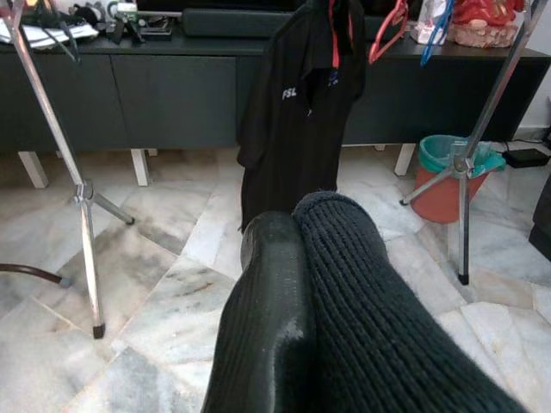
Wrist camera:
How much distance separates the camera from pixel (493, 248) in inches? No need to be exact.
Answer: 46 in
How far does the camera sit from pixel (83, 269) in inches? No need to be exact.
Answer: 39 in
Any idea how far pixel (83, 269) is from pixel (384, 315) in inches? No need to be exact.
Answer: 44 in
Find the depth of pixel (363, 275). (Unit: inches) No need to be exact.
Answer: 3 in
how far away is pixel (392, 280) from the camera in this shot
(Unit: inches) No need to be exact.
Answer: 3 in
